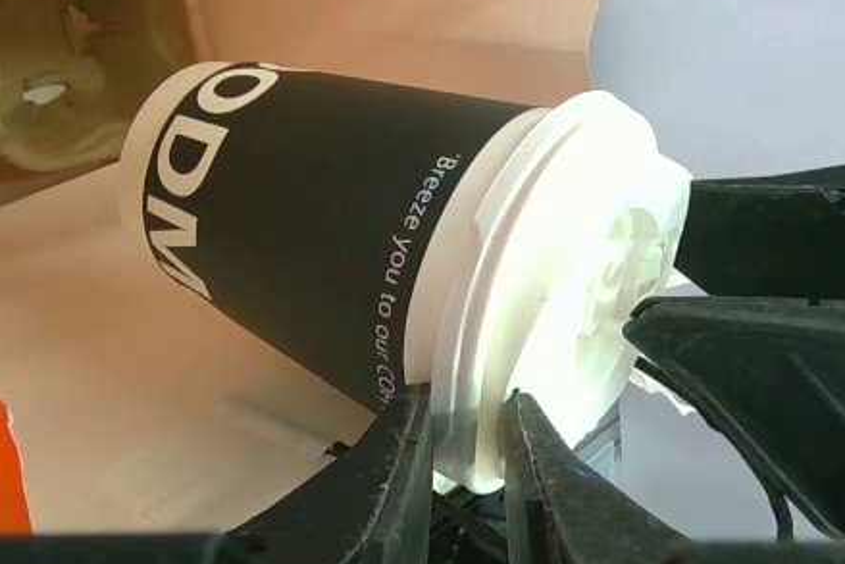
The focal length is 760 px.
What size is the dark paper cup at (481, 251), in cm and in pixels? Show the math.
Actual size ≈ 12.9 cm
Endpoints: (216, 63), (632, 359)
Size in pixels = √((632 − 216)² + (359 − 63)²) = 511 px
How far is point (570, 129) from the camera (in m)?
0.140
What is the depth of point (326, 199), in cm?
15.1
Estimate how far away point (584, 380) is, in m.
0.167
